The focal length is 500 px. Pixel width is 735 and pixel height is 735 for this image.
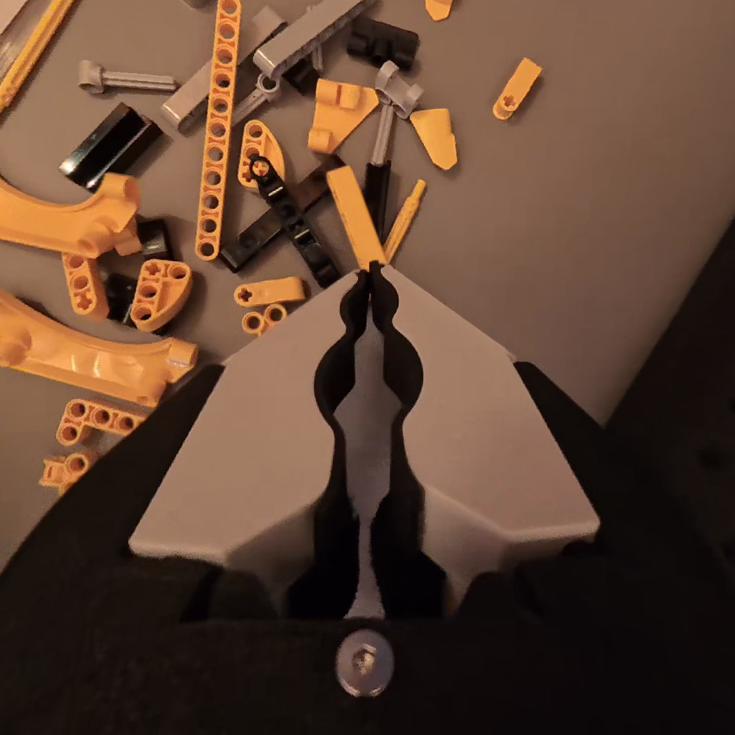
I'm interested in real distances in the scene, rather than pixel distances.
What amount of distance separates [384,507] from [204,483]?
0.381ft

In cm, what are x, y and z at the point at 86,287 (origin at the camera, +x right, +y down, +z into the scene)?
(-8.9, -2.6, 15.8)

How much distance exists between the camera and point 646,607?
0.061m

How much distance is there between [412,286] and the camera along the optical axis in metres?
0.119

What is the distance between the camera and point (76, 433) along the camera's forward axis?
0.565ft

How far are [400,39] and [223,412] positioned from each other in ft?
0.513

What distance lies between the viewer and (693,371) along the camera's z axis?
0.570 ft

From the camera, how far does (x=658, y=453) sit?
0.173 metres

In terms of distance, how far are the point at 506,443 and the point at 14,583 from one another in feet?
0.224

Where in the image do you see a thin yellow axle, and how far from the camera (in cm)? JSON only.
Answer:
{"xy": [405, 219], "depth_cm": 17.3}

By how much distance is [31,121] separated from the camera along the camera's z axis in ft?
0.544

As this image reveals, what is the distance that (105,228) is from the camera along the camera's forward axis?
15.2 centimetres

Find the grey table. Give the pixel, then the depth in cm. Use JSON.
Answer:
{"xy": [586, 46], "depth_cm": 17.8}

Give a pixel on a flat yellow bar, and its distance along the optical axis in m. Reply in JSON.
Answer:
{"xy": [354, 215], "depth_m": 0.167}

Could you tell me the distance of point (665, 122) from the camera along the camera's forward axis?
0.182m

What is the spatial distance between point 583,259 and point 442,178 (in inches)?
2.43

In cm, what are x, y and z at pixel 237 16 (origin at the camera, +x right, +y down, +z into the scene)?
(-4.3, -11.6, 15.3)
